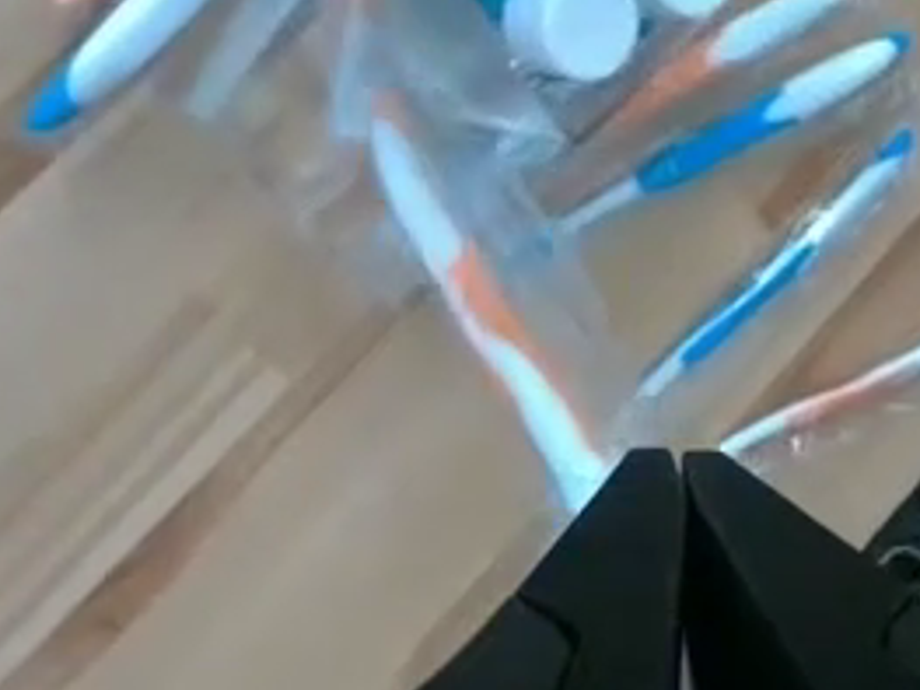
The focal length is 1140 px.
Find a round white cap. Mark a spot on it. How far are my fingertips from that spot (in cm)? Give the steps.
Where the fingertips would meet: at (665, 505), depth: about 11.0 cm
Round white cap: at (571, 5), depth: about 23.3 cm
Forward = object depth - fingertip depth = 23.3 - 11.0 = 12.3 cm
Right of the fingertips: about -0.8 cm
Down from the fingertips: about -8.1 cm
Total distance = sqrt(forward^2 + right^2 + down^2) = sqrt(12.3^2 + (-0.8)^2 + (-8.1)^2) = 14.7 cm
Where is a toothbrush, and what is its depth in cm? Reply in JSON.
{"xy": [820, 89], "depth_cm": 38.2}
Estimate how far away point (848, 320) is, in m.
0.424
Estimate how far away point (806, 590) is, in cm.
7.3
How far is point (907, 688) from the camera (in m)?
0.061
